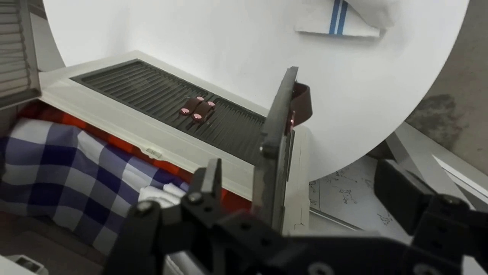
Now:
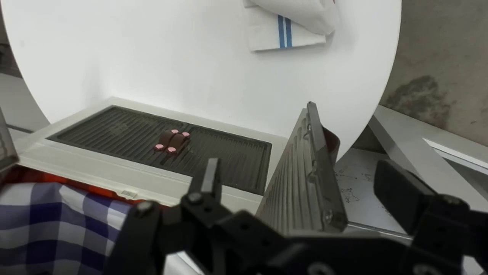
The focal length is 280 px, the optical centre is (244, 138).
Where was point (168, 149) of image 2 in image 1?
[194, 115]
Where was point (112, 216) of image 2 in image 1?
[129, 172]
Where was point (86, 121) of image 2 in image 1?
[110, 69]
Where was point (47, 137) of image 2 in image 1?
[71, 77]
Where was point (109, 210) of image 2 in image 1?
[127, 165]
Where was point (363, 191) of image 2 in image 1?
[361, 195]
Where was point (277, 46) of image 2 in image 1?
[326, 31]
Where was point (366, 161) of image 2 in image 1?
[368, 166]
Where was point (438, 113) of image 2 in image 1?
[448, 134]
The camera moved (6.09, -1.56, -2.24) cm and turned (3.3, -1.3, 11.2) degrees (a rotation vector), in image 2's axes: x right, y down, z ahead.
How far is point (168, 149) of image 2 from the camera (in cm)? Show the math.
Match in image 1: (194, 115)
Lens distortion: small
Without the rotation = (194, 115) rotated by (-3.3, 1.3, -11.2) degrees = (199, 141)
Disparity in x = 199 - 168 = 31 px
Pixels from centre = 199 - 244 = -45 px
Depth = (focal length × move right - pixels from centre × move ahead) / disparity = (280 × 6.09 - (-45) × (-2.24)) / 31 = (1705.2 - 100.8) / 31 = 1604.4 / 31 = 51.8 cm
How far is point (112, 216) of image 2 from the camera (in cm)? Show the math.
Match in image 1: (129, 172)
Lens distortion: small
Without the rotation = (129, 172) rotated by (-3.3, 1.3, -11.2) degrees = (145, 209)
Disparity in x = 145 - 112 = 33 px
Pixels from centre = 145 - 244 = -99 px
Depth = (focal length × move right - pixels from centre × move ahead) / disparity = (280 × 6.09 - (-99) × (-2.24)) / 33 = (1705.2 - 221.76) / 33 = 1483.44 / 33 = 45.0 cm
